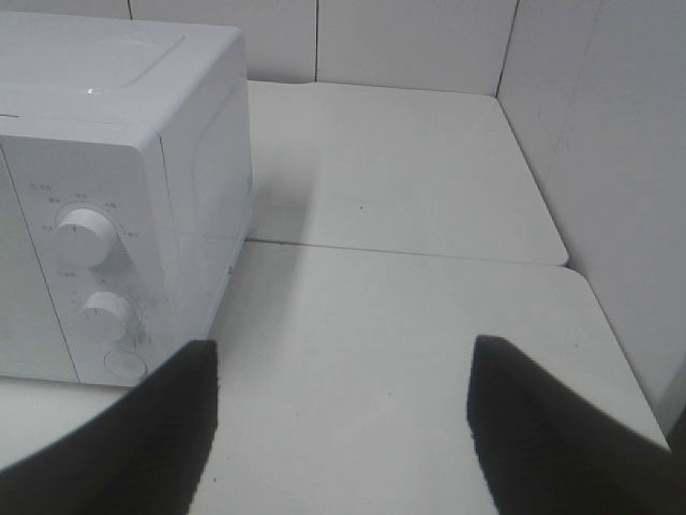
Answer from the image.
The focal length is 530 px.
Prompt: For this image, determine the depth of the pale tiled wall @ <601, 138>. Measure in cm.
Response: It's roughly 63.4 cm from the lens.

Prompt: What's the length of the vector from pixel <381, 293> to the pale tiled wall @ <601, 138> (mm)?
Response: Close to 318 mm.

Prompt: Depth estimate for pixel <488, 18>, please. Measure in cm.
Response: Pixel <488, 18> sits about 98.4 cm away.

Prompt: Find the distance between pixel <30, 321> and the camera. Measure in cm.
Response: I'd estimate 42.6 cm.

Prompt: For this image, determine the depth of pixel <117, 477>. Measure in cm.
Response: The camera is 6.9 cm from pixel <117, 477>.

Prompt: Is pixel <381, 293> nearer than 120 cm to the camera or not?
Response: Yes.

